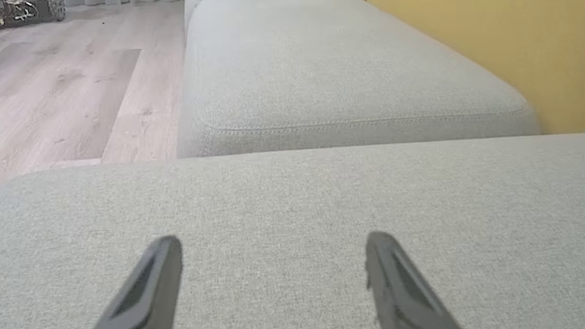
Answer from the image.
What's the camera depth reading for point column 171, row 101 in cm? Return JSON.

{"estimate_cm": 171.0}

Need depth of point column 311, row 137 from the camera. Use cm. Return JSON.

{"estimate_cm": 67.6}

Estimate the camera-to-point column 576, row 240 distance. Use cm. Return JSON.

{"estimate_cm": 35.3}

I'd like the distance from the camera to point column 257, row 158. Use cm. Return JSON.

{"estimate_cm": 51.6}

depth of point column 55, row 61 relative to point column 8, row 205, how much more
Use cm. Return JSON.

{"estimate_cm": 176.8}

